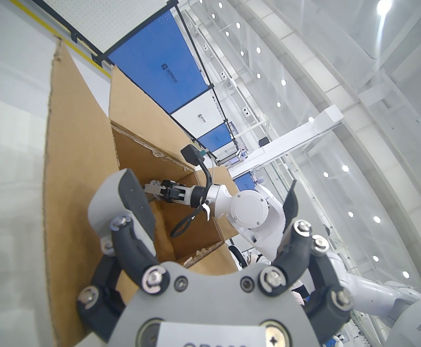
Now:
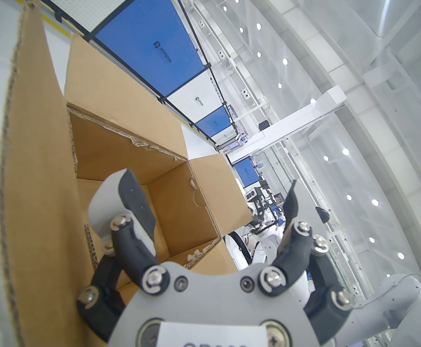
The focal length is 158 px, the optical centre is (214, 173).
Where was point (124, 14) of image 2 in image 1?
[136, 39]
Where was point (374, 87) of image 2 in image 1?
[370, 106]
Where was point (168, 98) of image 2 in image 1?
[172, 114]
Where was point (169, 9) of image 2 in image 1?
[177, 35]
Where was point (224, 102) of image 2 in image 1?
[225, 119]
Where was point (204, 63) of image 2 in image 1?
[207, 84]
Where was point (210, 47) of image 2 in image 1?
[212, 68]
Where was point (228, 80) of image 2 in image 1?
[229, 98]
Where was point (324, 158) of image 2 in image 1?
[324, 175]
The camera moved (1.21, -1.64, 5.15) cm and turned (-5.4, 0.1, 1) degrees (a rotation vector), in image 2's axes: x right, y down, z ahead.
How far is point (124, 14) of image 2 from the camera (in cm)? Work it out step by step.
Same point in image 1: (136, 39)
Lens distortion: too large to triangulate
Depth by eye ≈ 156.4 cm
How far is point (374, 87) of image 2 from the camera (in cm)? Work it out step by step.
Same point in image 1: (370, 106)
Lens distortion: too large to triangulate
Depth by eye ≈ 375.5 cm
